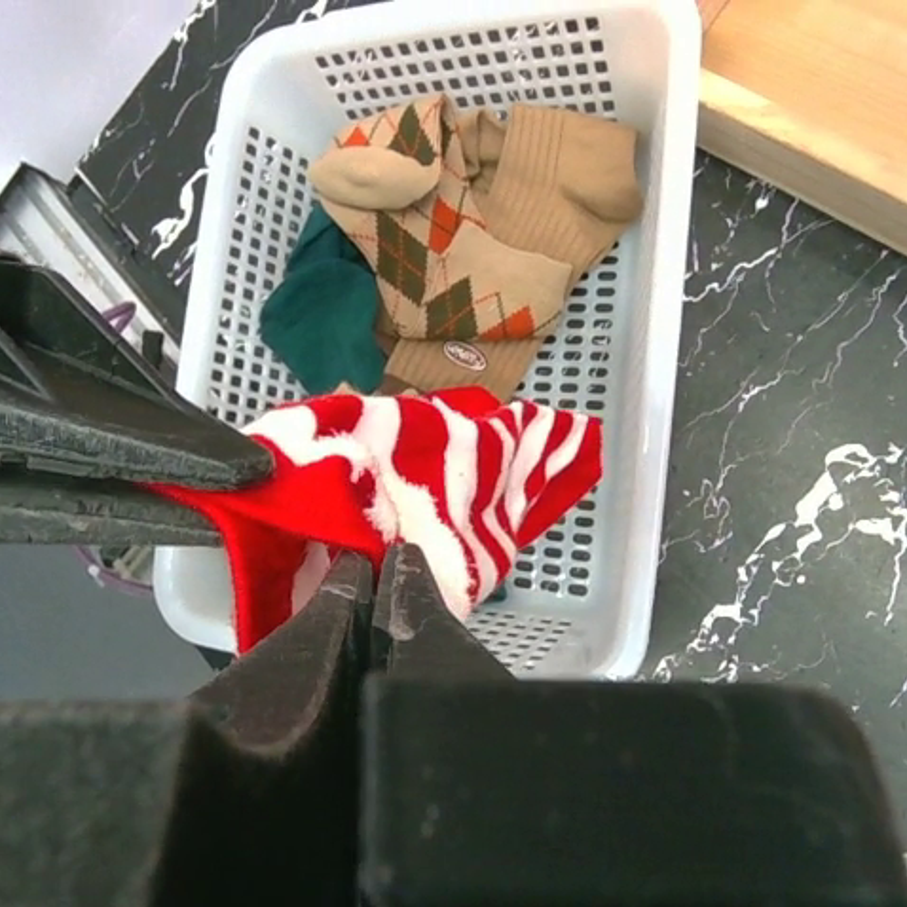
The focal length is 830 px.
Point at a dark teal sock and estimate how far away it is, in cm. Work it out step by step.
Position in the image: (317, 314)
Edges: (263, 307), (376, 293)
Size in the image = sqrt((376 - 263)^2 + (307 - 293)^2) = 114 px
Real size: about 6.9 cm
Distance from the camera = focal length * real size / size in the image = 830 * 6.9 / 114 = 50.2 cm
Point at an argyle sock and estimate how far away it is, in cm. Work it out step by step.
Position in the image: (469, 285)
Edges: (354, 123), (509, 337)
Size in the image = sqrt((509 - 354)^2 + (337 - 123)^2) = 264 px
Real size: about 15.6 cm
Distance from the camera = focal length * real size / size in the image = 830 * 15.6 / 264 = 49.0 cm
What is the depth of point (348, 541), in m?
0.140
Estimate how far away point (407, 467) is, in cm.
16.6
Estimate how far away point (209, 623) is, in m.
0.423
